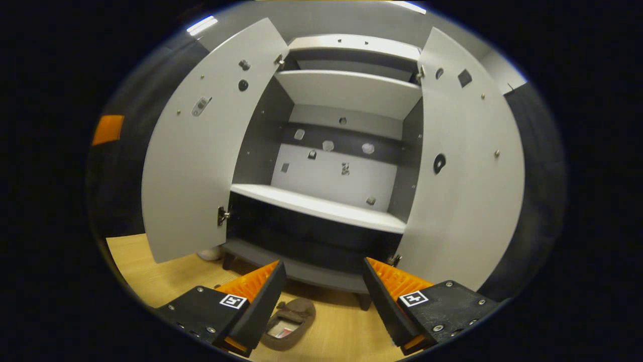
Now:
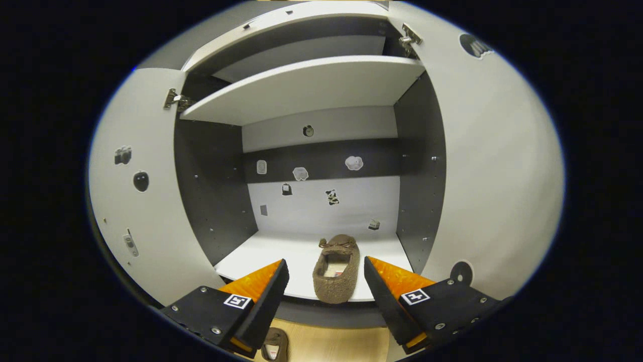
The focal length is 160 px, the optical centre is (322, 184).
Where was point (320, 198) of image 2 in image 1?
[335, 167]
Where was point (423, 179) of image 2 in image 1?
[413, 151]
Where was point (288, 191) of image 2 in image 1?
[313, 156]
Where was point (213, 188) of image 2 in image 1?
[265, 128]
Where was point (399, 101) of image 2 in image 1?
[407, 115]
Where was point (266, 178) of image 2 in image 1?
[299, 143]
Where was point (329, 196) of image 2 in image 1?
[343, 167]
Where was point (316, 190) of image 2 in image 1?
[334, 160]
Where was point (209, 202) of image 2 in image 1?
[259, 134]
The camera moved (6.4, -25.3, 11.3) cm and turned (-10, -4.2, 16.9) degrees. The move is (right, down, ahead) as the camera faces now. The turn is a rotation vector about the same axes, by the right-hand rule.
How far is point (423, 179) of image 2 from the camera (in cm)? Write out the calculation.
Same point in image 1: (413, 151)
Lens distortion: too large to triangulate
Estimated depth ≈ 25.7 cm
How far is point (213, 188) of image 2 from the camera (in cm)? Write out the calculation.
Same point in image 1: (265, 128)
Lens distortion: too large to triangulate
Estimated depth ≈ 35.6 cm
